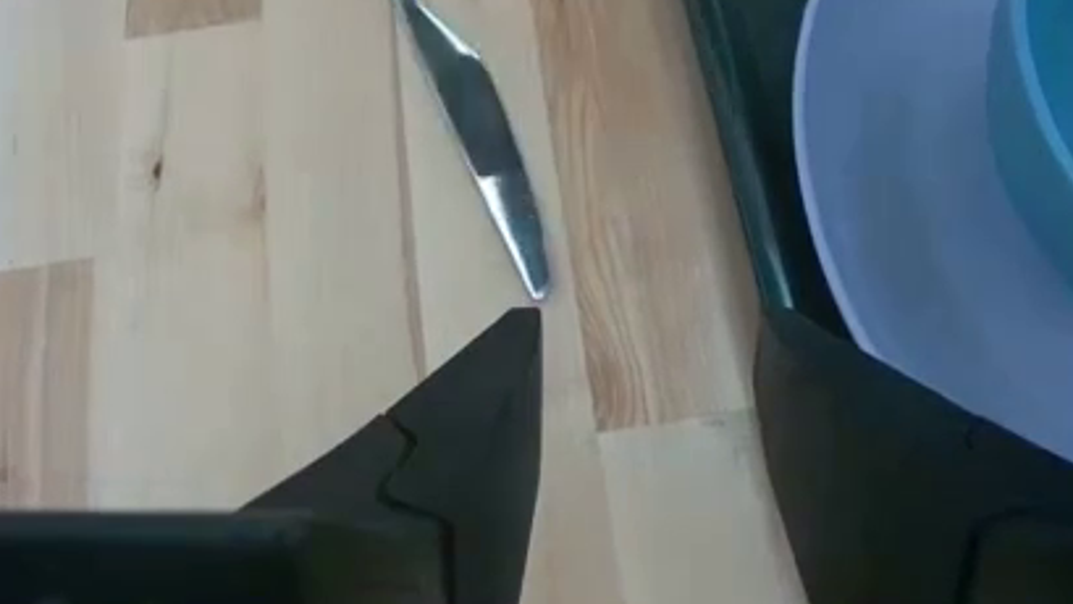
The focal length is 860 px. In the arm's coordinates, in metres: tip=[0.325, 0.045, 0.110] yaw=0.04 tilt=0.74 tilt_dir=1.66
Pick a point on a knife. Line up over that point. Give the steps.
Knife: pixel (421, 24)
Going straight down, the gripper lands at: (629, 440)
Gap right in the image ~ -0.064 m
Gap up in the image ~ 0.130 m
Image right, in the arm's axes = (cos(yaw), sin(yaw)) = (cos(0.04), sin(0.04)) = (0.999, 0.040)
Image up, in the arm's axes = (-sin(yaw), cos(yaw)) = (-0.040, 0.999)
Move = gap right * image right + gap up * image up = -0.064 * (0.999, 0.040) + 0.130 * (-0.040, 0.999) = (-0.069, 0.127) m
New position = tip + move = (0.325, 0.045) + (-0.069, 0.127) = (0.256, 0.172) m
Distance to move = sqrt((-0.069)**2 + 0.127**2) = 0.145 m
Lined up before moving (within 0.02 m)? 0.145 >= 0.02, so no
